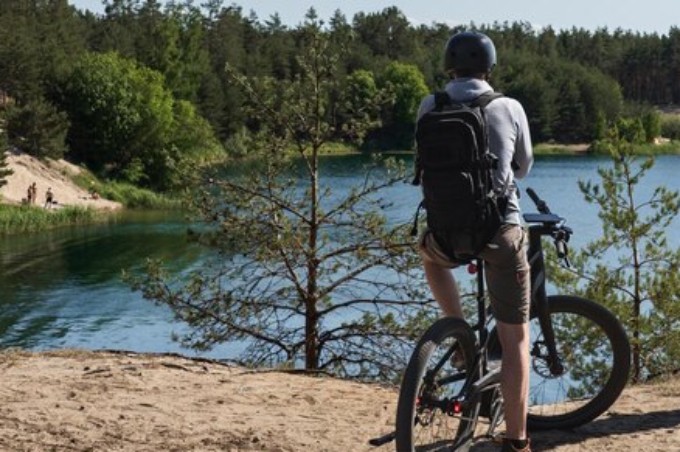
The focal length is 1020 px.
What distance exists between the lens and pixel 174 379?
746 centimetres

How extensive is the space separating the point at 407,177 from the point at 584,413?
7170 millimetres

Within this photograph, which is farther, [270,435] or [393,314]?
[393,314]

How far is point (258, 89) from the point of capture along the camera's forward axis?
591 inches

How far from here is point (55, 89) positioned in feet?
251

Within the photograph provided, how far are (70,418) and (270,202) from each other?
334 inches

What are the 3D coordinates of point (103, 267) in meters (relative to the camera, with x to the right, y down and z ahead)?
(-10.01, 1.77, 43.18)

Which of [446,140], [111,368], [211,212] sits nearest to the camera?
[446,140]

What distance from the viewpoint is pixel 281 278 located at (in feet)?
49.3

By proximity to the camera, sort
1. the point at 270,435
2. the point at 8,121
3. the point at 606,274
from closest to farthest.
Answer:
the point at 270,435, the point at 606,274, the point at 8,121

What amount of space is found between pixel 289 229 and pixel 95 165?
62.3 meters

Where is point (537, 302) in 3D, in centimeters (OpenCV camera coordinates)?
(109, 42, 566)

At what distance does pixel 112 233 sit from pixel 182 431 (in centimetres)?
4916

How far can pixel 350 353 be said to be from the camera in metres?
14.2

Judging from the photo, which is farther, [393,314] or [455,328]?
[393,314]

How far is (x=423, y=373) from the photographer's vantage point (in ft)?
16.1

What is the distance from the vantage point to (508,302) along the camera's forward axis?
16.6 ft

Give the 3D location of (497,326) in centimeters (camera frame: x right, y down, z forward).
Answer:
(78, 50, 512)

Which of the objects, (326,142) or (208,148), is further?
(208,148)

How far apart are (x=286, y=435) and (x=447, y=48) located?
8.15 ft

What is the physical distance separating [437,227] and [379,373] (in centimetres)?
906

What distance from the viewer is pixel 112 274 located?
4157cm

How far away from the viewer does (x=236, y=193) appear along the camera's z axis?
14.7 m
